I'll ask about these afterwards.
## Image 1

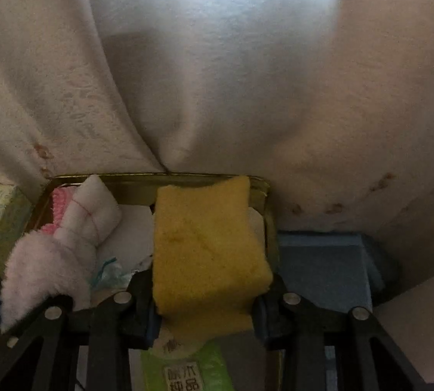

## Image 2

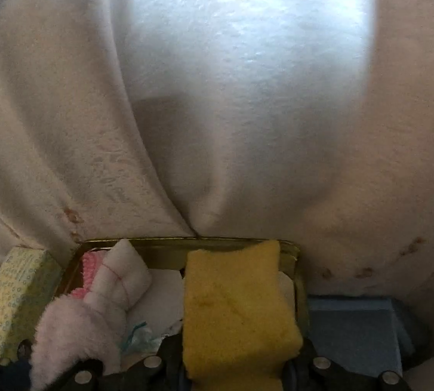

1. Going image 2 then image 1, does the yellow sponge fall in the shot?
no
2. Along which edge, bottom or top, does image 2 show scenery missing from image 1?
top
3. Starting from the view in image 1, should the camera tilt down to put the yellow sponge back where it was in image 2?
no
